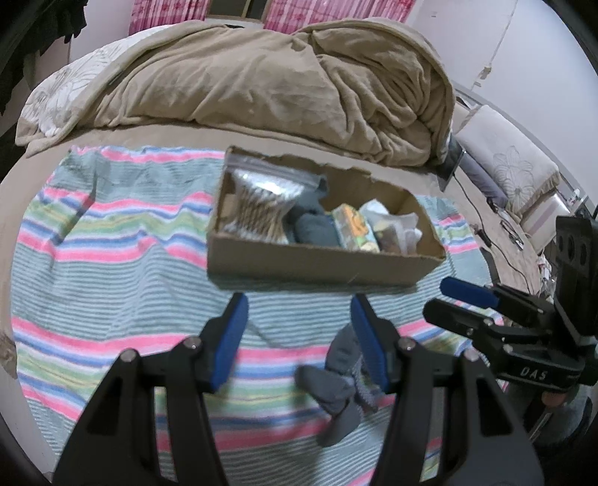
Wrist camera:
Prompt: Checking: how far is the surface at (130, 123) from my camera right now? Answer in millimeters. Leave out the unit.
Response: 337

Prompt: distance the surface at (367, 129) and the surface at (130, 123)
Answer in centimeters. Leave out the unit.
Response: 54

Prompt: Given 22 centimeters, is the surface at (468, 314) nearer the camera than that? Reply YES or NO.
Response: YES

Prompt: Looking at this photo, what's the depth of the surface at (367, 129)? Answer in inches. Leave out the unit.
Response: 19

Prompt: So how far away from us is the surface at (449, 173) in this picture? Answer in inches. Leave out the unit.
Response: 25

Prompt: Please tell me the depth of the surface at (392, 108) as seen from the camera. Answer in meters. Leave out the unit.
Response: 0.46

